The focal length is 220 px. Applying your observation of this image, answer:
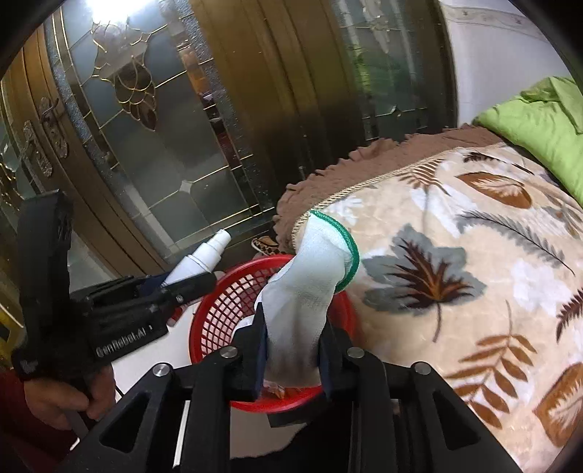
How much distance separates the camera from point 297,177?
0.78 metres

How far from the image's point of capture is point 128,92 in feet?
1.35

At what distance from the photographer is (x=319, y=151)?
722mm

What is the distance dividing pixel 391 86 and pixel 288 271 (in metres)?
0.90

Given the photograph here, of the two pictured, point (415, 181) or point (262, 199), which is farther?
point (262, 199)

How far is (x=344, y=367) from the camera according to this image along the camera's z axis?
73mm

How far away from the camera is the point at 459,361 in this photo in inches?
5.82

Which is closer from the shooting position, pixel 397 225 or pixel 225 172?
pixel 397 225

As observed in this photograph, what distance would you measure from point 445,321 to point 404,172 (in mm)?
283

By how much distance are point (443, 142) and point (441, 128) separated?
61.0cm

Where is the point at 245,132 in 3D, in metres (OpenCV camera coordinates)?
(-0.134, -0.376, 0.626)

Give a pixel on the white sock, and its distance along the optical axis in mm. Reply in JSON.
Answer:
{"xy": [309, 291], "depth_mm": 101}

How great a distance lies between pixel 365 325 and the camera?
0.22 meters

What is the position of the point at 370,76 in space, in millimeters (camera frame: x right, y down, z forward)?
(293, -623, 572)

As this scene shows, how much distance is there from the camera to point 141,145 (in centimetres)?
54.5

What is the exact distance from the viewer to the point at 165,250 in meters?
0.82

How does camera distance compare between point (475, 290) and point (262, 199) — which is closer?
point (475, 290)

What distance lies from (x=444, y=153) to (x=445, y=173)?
10.1 centimetres
